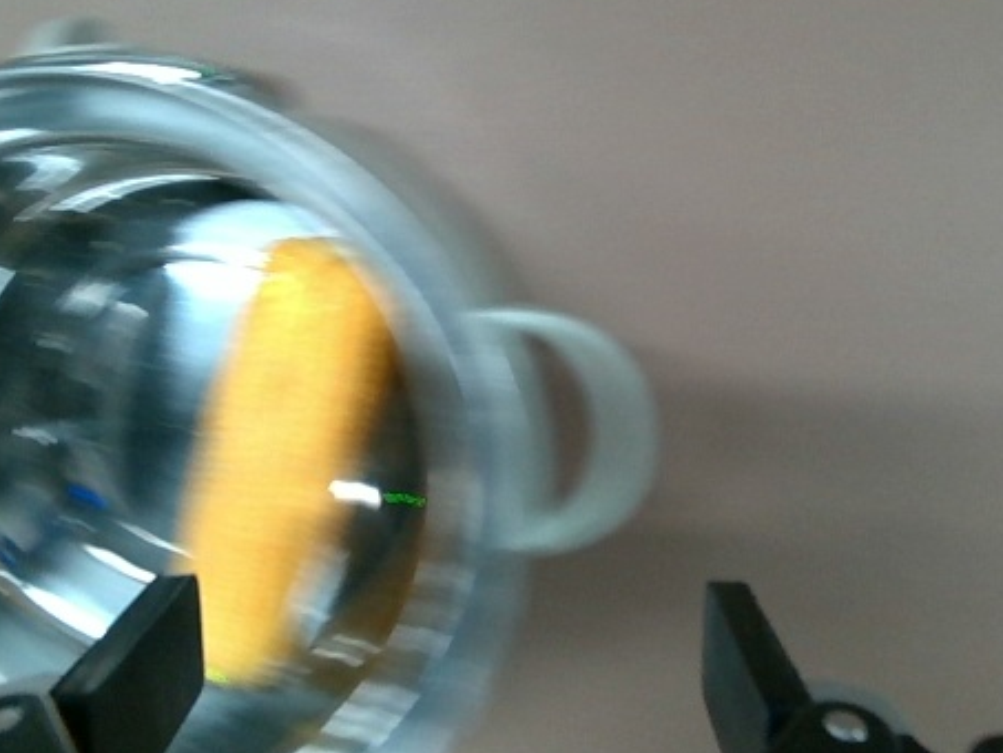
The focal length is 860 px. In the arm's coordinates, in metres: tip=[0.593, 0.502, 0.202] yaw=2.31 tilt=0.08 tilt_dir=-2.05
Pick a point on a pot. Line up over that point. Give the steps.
Pot: pixel (466, 419)
Spot straight below the gripper: (482, 495)
Gap right in the picture ≈ -0.004 m
Gap up in the picture ≈ 0.021 m
Picture right, in the arm's axes = (cos(yaw), sin(yaw)) = (cos(2.31), sin(2.31)) = (-0.674, 0.739)
Picture up, in the arm's axes = (-sin(yaw), cos(yaw)) = (-0.739, -0.674)
Move = gap right · picture right + gap up · picture up = -0.004 · (-0.674, 0.739) + 0.021 · (-0.739, -0.674) = (-0.013, -0.017) m
Goal = tip + move = (0.593, 0.502) + (-0.013, -0.017) = (0.580, 0.485) m
Distance to move = √((-0.013)² + (-0.017)²) = 0.021 m
Already lined up (within 0.02 m)? 0.021 ≥ 0.02, so no
